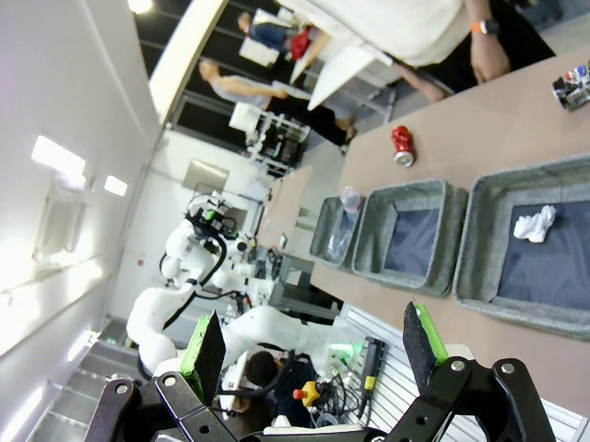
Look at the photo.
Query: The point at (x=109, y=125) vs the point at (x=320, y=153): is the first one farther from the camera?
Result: nope
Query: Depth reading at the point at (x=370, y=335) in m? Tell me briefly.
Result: 1.05 meters or so.
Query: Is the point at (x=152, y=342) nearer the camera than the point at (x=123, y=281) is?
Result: yep
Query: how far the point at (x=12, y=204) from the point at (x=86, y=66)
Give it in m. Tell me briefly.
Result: Roughly 1.23 meters.
